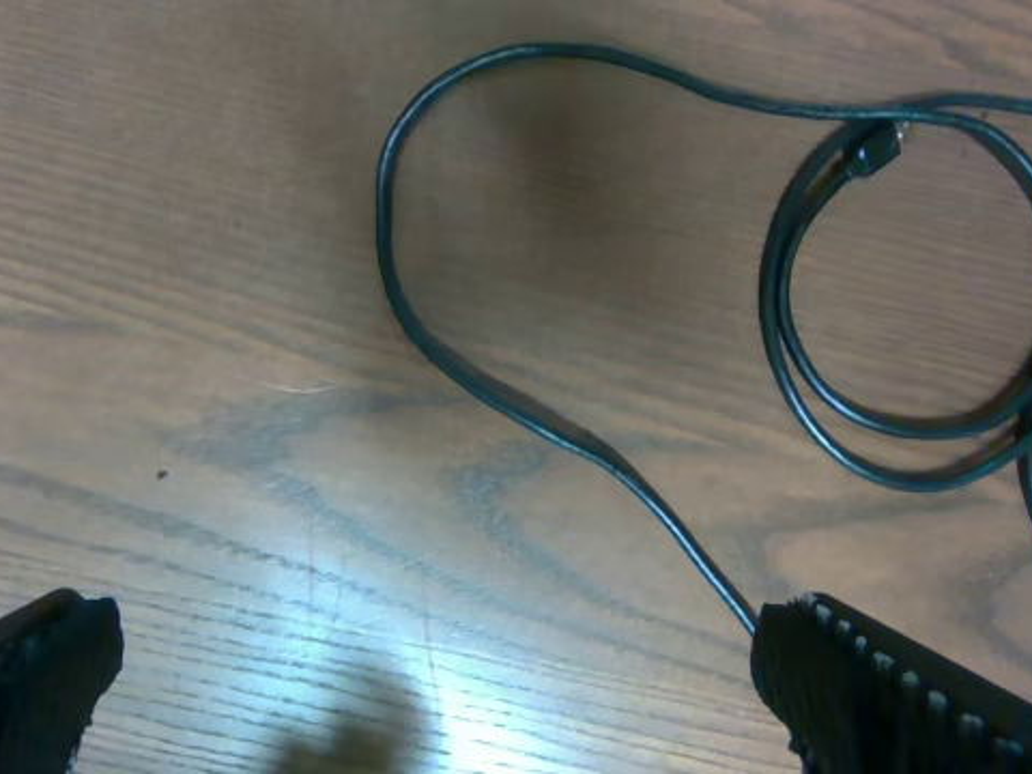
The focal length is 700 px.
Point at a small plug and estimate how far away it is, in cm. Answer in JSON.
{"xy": [876, 149], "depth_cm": 29.1}
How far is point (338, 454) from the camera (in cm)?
27.8
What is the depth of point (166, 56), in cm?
28.8
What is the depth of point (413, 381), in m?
0.281
